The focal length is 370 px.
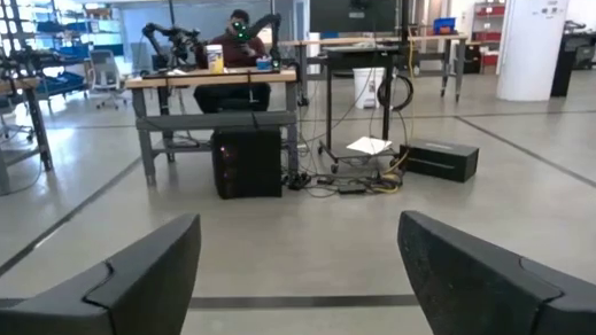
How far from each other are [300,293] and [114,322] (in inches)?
70.16

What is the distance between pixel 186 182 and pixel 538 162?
9.623ft

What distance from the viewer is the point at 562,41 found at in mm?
5093

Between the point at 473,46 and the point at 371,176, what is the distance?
13.455 ft

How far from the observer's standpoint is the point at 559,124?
4238 mm

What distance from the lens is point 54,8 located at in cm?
454.8

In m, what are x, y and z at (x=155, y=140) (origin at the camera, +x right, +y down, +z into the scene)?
(-1.295, -0.245, 3.323)

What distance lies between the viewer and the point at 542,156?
331.8 cm

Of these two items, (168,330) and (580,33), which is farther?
(580,33)

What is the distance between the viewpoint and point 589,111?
477.6cm

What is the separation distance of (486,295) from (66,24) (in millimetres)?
5873

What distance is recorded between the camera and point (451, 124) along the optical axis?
4.24 m

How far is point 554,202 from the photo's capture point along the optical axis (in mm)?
2549

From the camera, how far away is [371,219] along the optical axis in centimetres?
243.9

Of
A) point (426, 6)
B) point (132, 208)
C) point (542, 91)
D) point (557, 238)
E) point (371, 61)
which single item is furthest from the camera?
point (426, 6)

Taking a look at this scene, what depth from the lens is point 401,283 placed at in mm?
1833

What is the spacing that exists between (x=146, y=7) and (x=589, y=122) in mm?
5430

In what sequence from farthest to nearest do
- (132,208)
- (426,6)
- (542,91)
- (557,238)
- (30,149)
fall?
(426,6) → (542,91) → (30,149) → (132,208) → (557,238)

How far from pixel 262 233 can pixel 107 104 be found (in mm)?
4555

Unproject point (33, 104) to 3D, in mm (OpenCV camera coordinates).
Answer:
(-2527, -600, 3395)

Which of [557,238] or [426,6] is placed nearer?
[557,238]

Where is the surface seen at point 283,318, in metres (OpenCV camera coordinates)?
(-0.066, 0.646, 1.596)

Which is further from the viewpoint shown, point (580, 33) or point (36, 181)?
point (580, 33)
